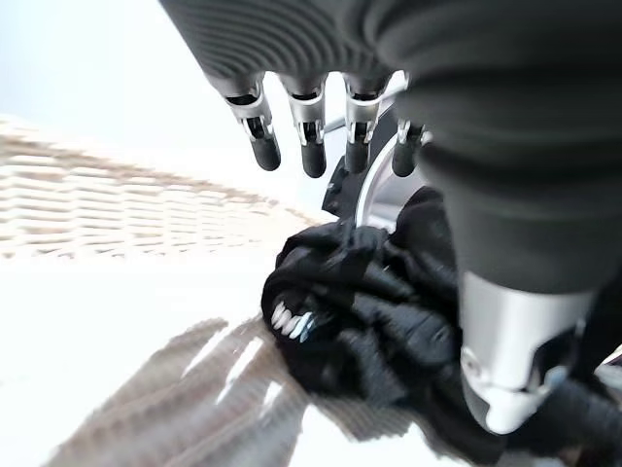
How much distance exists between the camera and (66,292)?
141 millimetres

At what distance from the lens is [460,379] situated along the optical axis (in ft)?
0.455

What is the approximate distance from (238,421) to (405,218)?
128 mm

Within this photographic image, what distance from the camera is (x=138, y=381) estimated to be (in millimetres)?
111

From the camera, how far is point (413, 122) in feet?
0.206

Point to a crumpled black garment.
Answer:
(369, 311)

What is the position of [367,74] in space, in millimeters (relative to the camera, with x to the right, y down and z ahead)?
(13, -44, 76)

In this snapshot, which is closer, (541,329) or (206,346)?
(541,329)

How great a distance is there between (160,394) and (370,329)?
0.089 m

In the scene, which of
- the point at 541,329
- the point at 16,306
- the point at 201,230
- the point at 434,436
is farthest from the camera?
the point at 201,230

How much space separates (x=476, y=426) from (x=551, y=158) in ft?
0.442

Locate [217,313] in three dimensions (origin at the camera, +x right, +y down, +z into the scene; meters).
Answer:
(-0.055, 0.034, 0.167)

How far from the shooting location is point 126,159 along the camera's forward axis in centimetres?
19.7

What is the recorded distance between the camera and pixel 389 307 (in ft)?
0.473

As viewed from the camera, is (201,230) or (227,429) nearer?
(227,429)

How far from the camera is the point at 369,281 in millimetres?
150

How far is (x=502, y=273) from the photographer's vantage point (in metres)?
0.062
